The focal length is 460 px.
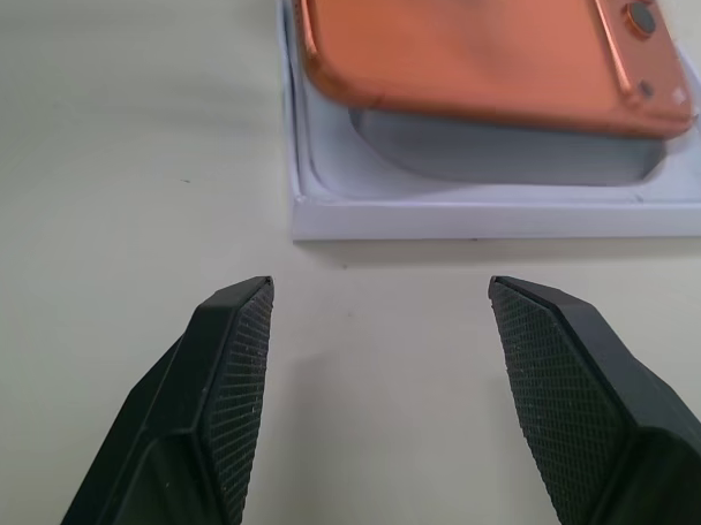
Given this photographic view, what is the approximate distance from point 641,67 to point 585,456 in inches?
6.70

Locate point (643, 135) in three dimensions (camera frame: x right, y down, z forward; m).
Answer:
(0.113, -0.049, 0.175)

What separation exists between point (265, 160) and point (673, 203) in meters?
0.159

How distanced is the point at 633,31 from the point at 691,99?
0.116 ft

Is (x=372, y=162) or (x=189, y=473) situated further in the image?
(x=372, y=162)

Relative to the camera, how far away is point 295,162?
0.147 metres

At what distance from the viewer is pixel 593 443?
6.3 cm

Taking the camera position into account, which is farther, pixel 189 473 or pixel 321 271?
pixel 321 271

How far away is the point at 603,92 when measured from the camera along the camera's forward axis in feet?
0.537

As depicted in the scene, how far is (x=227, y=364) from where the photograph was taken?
2.61 inches

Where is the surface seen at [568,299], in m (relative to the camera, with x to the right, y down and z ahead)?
(0.038, 0.006, 0.079)

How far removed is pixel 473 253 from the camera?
0.493 feet

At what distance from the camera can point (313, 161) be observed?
0.506 feet

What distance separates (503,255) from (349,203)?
0.180 feet

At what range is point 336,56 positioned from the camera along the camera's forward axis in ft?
0.409

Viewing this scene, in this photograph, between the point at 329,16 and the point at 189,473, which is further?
the point at 329,16

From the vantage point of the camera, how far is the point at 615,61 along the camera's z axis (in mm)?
171

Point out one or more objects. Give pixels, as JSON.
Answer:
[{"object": "phone", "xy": [487, 53]}]
